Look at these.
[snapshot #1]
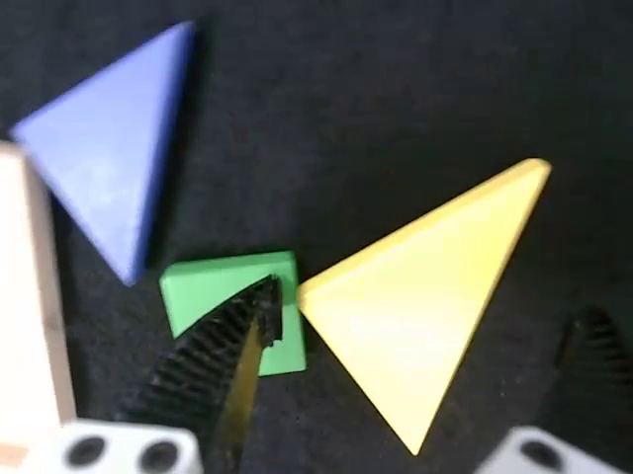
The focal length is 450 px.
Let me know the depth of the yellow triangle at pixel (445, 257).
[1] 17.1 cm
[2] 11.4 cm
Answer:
2
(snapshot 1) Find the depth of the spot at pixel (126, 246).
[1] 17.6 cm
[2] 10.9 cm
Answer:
2
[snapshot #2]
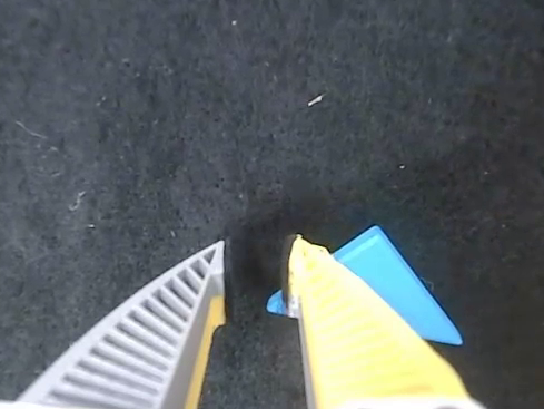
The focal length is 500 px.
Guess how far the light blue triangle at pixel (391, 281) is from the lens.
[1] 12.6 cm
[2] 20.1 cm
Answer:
1
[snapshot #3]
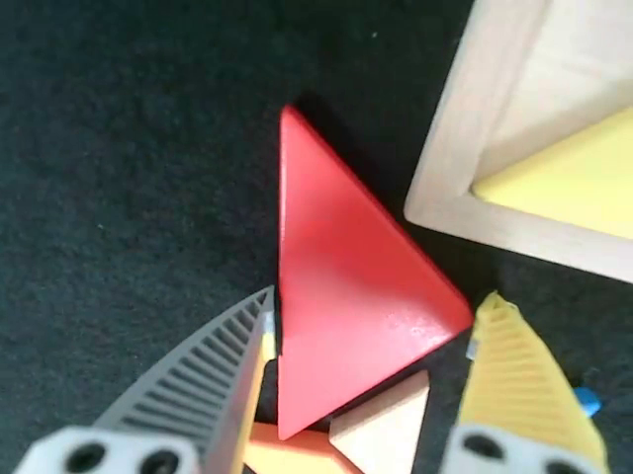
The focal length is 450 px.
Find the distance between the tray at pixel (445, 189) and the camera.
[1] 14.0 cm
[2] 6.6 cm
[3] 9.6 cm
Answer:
3
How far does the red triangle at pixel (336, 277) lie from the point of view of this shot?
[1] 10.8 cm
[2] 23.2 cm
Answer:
1
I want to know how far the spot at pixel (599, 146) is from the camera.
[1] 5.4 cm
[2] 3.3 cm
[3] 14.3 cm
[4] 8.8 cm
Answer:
4
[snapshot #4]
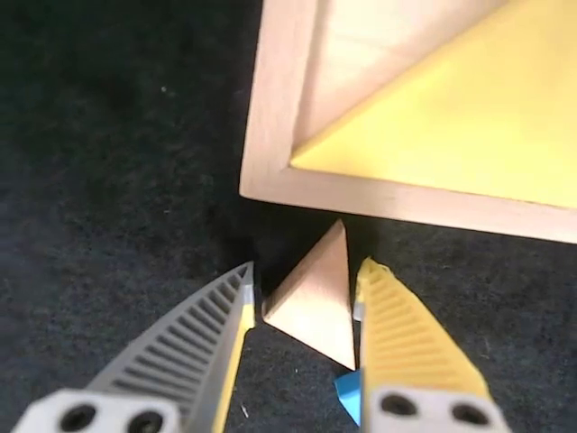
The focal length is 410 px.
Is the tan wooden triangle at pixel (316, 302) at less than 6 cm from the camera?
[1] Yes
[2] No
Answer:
2
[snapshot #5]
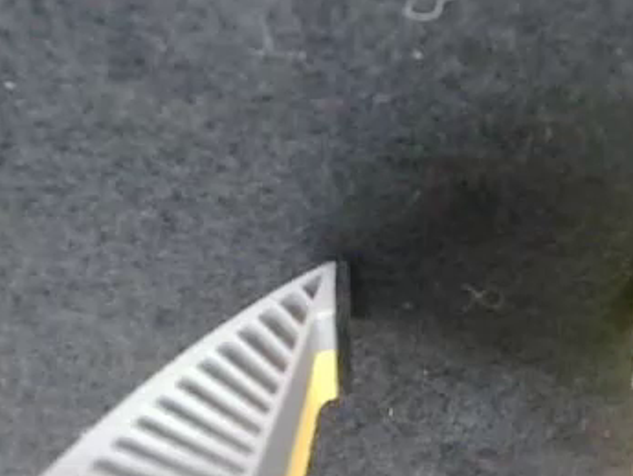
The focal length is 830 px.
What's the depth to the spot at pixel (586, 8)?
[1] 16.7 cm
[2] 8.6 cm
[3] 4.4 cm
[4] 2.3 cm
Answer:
2
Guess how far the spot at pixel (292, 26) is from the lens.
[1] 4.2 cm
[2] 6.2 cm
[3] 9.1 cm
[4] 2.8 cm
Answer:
3
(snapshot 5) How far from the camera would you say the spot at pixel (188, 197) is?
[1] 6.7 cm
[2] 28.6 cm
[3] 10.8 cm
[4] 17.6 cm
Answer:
3
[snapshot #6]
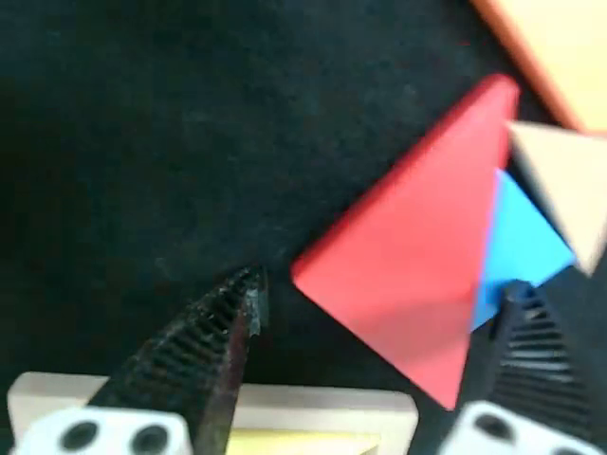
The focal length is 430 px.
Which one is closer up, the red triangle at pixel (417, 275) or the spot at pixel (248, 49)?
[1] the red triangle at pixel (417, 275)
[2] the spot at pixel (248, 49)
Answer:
2
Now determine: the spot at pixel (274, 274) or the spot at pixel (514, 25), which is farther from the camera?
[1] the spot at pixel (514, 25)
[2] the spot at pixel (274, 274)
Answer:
2
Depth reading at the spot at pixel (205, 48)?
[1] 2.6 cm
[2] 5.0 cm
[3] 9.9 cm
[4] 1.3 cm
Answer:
3
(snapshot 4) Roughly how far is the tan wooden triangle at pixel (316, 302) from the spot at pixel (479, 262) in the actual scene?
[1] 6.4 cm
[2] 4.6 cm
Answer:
2
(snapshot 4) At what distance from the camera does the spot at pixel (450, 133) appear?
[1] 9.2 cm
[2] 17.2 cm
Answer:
1
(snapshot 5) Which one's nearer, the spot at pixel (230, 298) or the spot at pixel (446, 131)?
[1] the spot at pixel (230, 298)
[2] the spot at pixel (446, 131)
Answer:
2
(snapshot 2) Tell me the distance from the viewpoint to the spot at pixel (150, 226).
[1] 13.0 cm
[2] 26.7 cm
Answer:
1
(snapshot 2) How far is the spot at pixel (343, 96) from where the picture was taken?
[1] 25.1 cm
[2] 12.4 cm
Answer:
2
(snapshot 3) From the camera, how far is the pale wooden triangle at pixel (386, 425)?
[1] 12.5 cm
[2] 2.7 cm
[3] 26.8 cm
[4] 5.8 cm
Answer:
1
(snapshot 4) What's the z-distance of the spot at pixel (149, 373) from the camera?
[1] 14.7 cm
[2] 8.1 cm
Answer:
2
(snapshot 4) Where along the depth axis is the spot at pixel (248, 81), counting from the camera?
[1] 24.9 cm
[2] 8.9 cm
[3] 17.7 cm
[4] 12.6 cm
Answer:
2
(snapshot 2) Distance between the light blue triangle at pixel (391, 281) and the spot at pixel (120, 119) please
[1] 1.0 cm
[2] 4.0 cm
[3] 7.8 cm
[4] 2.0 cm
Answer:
3
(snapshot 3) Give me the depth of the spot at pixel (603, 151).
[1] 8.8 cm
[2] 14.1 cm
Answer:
1
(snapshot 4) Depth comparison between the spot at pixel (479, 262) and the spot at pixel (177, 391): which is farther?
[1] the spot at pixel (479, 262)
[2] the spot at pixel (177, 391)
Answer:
1
